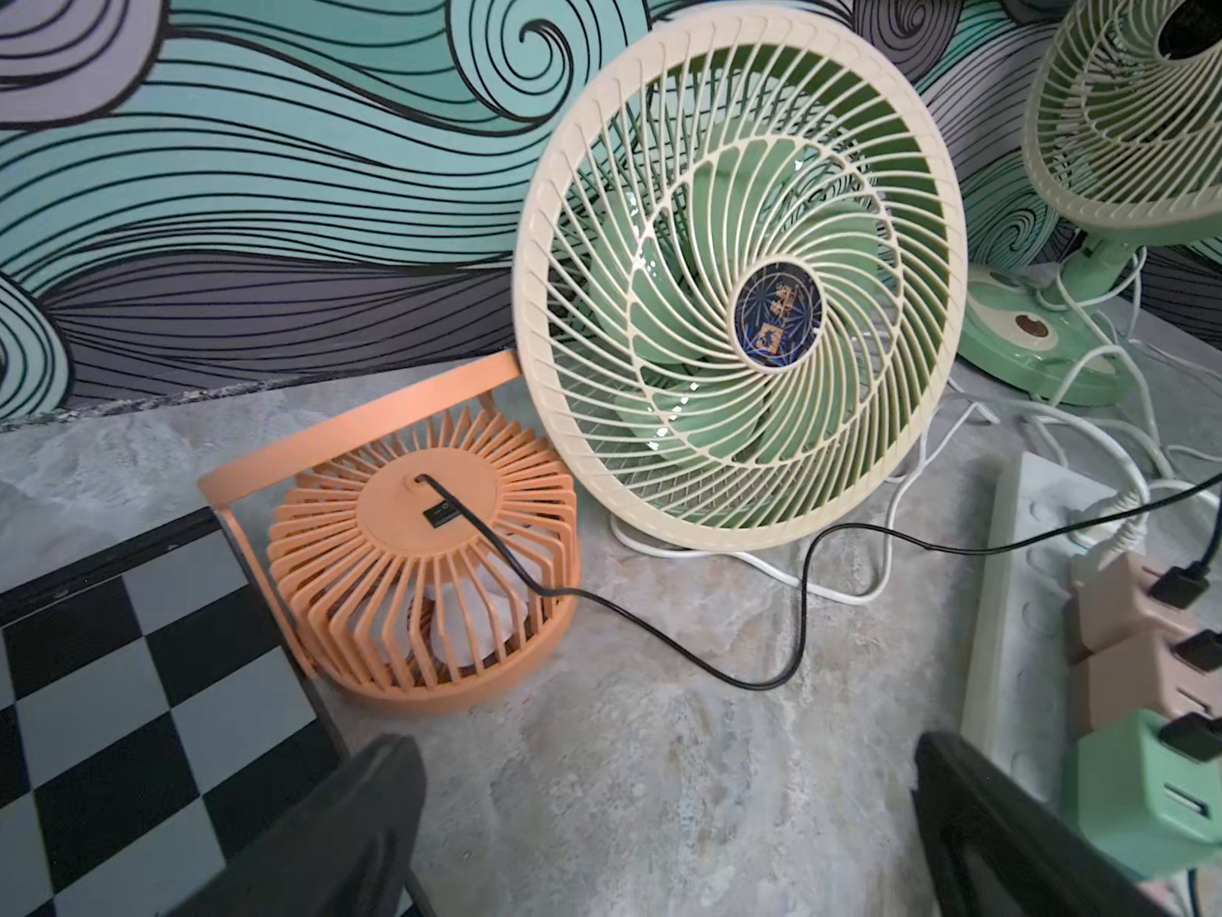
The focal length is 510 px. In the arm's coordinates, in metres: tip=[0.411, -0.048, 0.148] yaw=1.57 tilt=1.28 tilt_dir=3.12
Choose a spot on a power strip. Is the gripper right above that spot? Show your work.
Power strip: pixel (1013, 717)
Going straight down, the gripper lands at: (636, 895)
Offset right in the picture: about 0.162 m
Offset up in the picture: about 0.057 m
Picture right, in the arm's axes = (cos(yaw), sin(yaw)) = (cos(1.57), sin(1.57)) = (0.001, 1.000)
Picture up, in the arm's axes = (-sin(yaw), cos(yaw)) = (-1.000, 0.001)
Move = offset right * picture right + offset up * picture up = 0.162 * (0.001, 1.000) + 0.057 * (-1.000, 0.001) = (-0.057, 0.162) m
Target = tip + move = (0.411, -0.048) + (-0.057, 0.162) = (0.354, 0.114) m
Distance to move = sqrt((-0.057)^2 + 0.162^2) = 0.172 m
Lined up (within 0.02 m)? 0.172 >= 0.02, so no
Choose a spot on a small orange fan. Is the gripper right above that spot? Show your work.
Small orange fan: pixel (412, 613)
Going straight down, the gripper lands at: (636, 895)
Offset right in the picture: about -0.089 m
Offset up in the picture: about 0.068 m
Picture right, in the arm's axes = (cos(yaw), sin(yaw)) = (cos(1.57), sin(1.57)) = (0.001, 1.000)
Picture up, in the arm's axes = (-sin(yaw), cos(yaw)) = (-1.000, 0.001)
Move = offset right * picture right + offset up * picture up = -0.089 * (0.001, 1.000) + 0.068 * (-1.000, 0.001) = (-0.068, -0.089) m
Target = tip + move = (0.411, -0.048) + (-0.068, -0.089) = (0.343, -0.137) m
Distance to move = sqrt((-0.068)^2 + (-0.089)^2) = 0.112 m
Lined up (within 0.02 m)? 0.112 >= 0.02, so no
